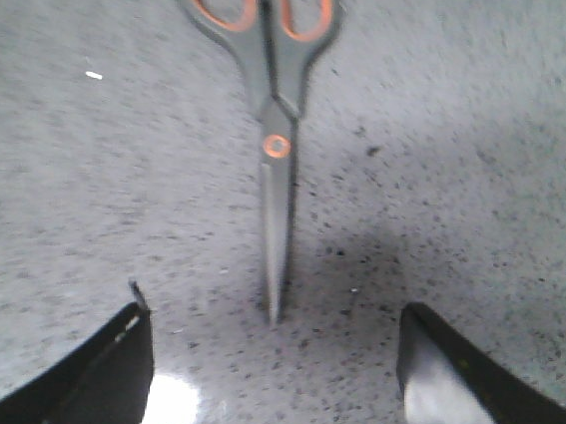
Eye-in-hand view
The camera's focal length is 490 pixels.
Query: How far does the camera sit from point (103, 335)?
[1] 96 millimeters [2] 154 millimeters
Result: [1]
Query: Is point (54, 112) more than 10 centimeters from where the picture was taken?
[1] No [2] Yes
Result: [2]
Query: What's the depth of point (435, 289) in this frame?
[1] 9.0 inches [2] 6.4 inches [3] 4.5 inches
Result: [1]
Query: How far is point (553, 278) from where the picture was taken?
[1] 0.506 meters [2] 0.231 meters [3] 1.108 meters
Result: [2]
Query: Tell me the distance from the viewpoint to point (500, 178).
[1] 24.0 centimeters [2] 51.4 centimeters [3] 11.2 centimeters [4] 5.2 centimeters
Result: [1]
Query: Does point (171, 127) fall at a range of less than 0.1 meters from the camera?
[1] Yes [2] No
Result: [2]
